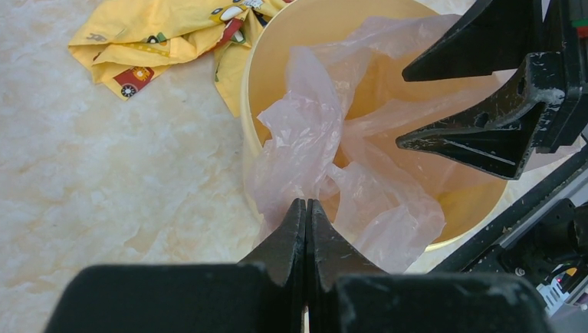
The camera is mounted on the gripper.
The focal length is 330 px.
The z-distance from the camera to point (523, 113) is 141 millimeters.
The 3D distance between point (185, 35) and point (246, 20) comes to 95 millimeters.
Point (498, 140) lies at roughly 186 millimeters from the camera.
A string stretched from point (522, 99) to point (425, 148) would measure 86 millimeters.
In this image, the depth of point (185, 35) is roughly 506 millimeters.
